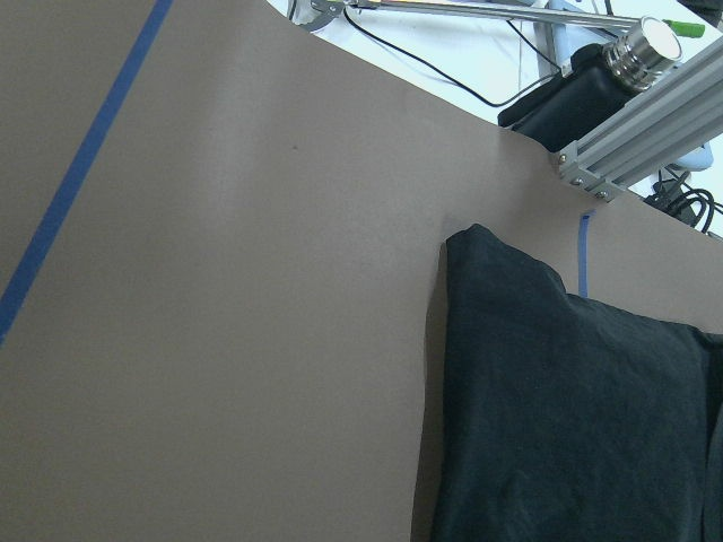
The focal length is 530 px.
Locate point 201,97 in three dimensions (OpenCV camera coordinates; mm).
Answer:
(-112, -123, 367)

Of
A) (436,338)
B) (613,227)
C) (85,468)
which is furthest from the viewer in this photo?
(613,227)

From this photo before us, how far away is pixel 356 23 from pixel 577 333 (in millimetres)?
431

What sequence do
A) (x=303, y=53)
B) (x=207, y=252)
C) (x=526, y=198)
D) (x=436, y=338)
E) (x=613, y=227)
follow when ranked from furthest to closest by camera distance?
(x=613, y=227)
(x=526, y=198)
(x=303, y=53)
(x=436, y=338)
(x=207, y=252)

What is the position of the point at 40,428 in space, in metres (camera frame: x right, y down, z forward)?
(-0.159, 0.077, 0.259)

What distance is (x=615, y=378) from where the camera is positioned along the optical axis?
0.435m

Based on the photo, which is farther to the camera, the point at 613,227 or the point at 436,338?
the point at 613,227

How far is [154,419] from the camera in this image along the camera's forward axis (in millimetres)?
283

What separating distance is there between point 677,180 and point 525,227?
402 millimetres

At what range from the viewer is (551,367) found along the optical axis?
0.406 meters

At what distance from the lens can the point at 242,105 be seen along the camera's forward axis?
0.379 metres

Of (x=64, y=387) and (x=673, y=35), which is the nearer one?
(x=64, y=387)

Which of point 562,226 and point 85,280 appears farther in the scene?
point 562,226

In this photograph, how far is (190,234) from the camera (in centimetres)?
32.8

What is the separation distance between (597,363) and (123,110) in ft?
1.316

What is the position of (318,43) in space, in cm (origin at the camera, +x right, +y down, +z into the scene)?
(-3.6, -19.0, 43.2)

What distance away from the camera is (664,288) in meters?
0.517

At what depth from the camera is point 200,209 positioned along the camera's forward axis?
1.105 ft

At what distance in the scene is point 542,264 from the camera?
0.437m

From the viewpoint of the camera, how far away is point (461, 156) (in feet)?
1.504

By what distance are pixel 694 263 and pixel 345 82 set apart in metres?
0.412

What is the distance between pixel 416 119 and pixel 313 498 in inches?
12.21

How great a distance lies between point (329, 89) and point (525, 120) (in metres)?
0.218
